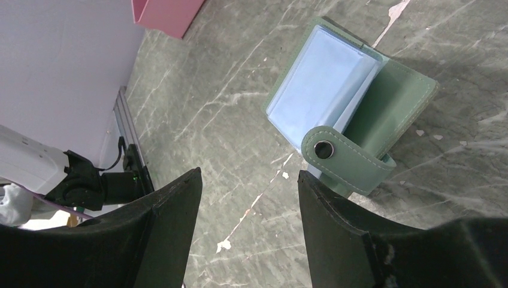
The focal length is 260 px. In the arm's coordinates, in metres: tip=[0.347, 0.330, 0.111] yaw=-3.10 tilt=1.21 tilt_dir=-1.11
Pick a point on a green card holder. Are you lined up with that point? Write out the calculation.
Green card holder: at (359, 165)
Where the gripper would land, going straight down: (337, 177)
Gap right in the image ~ 0.053 m
Gap up in the image ~ 0.005 m
Image right, in the arm's axes = (cos(yaw), sin(yaw)) = (cos(-3.10), sin(-3.10)) = (-0.999, -0.042)
Image up, in the arm's axes = (-sin(yaw), cos(yaw)) = (0.042, -0.999)
Move = gap right * image right + gap up * image up = 0.053 * (-0.999, -0.042) + 0.005 * (0.042, -0.999) = (-0.053, -0.007) m
Goal = tip + move = (0.347, 0.330) + (-0.053, -0.007) = (0.294, 0.323) m
Distance to move = sqrt((-0.053)**2 + (-0.007)**2) = 0.053 m
Lined up (within 0.02 m)? 0.053 >= 0.02, so no
